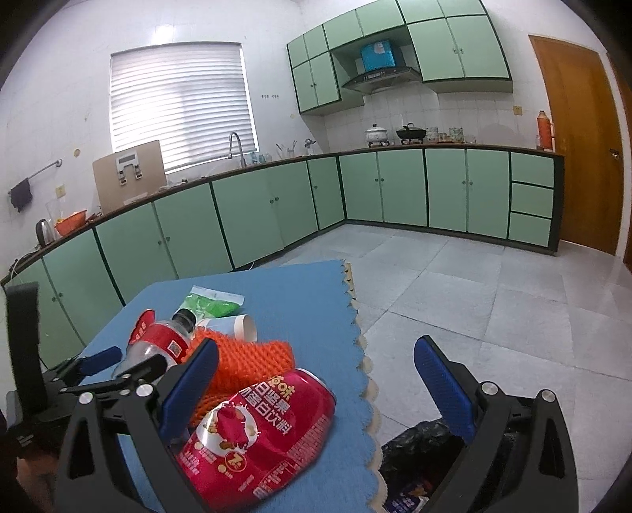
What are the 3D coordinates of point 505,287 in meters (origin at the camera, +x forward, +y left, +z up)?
(1.069, -1.065, -0.104)

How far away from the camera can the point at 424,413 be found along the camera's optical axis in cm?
61.1

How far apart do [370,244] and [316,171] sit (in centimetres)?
88.2

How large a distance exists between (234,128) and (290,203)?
3.302ft

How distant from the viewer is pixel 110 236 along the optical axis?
1.07 metres

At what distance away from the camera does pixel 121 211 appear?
109.7 centimetres

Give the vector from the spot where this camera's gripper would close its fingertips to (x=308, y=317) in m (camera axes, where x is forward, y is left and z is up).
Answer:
(0.206, 0.013, -0.032)

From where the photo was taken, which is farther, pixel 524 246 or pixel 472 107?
pixel 472 107

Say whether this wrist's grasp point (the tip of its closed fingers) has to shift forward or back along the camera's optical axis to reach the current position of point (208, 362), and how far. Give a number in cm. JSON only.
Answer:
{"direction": "back", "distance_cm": 3.0}

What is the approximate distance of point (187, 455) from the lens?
115 millimetres

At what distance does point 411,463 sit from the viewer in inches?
12.66

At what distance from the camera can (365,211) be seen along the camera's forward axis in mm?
2377

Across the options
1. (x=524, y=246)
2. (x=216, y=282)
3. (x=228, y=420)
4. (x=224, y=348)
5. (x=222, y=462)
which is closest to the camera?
(x=222, y=462)

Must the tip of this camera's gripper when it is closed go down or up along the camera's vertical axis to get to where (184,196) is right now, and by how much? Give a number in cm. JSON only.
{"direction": "up", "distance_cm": 51.6}

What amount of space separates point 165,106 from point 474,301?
2691 mm

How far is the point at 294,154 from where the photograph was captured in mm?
2542

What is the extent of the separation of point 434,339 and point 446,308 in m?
0.23

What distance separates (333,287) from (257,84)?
2667 millimetres

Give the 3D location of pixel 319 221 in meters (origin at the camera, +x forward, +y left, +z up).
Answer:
(2.322, -0.024, 0.460)

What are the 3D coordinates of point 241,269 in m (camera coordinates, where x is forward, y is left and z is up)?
(1.828, 0.589, -0.005)

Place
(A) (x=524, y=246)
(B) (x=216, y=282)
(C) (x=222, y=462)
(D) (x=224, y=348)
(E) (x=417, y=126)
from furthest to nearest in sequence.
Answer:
(E) (x=417, y=126) → (A) (x=524, y=246) → (B) (x=216, y=282) → (D) (x=224, y=348) → (C) (x=222, y=462)

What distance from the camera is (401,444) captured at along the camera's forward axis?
1.010 ft

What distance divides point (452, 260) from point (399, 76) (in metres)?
1.73

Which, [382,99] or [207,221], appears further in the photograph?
[382,99]

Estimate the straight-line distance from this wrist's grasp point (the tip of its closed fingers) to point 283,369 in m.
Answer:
0.11

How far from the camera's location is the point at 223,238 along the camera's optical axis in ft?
5.45

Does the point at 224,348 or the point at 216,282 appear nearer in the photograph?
the point at 224,348
